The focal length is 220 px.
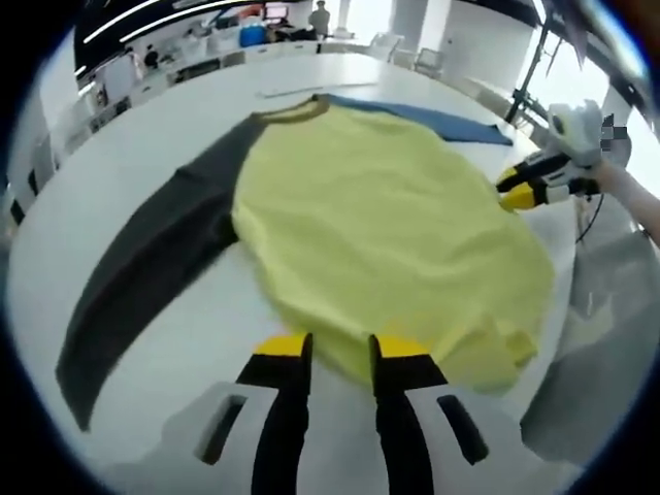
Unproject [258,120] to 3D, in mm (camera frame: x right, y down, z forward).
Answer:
(-117, -178, 269)

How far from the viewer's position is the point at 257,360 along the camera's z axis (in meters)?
0.073

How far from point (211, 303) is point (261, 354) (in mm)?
72

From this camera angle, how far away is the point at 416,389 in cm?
6.1

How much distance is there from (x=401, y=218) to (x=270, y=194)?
116 millimetres

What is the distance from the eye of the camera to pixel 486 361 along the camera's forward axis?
0.378ft

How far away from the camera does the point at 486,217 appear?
0.653ft

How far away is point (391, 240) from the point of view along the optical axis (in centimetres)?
16.8

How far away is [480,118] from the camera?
1.440 ft

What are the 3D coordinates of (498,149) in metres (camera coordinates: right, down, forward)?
(0.329, -0.192, 0.331)

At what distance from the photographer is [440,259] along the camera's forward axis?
0.534 feet

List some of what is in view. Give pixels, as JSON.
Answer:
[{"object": "dark grey sleeve", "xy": [144, 268]}, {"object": "white table", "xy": [134, 134]}]

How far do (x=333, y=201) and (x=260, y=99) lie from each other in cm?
31.3

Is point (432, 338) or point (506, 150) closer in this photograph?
point (432, 338)

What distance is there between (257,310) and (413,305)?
0.339 feet

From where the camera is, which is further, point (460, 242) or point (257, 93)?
point (257, 93)

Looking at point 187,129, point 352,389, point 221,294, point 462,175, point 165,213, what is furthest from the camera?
point 187,129

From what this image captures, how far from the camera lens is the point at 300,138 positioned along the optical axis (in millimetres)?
241
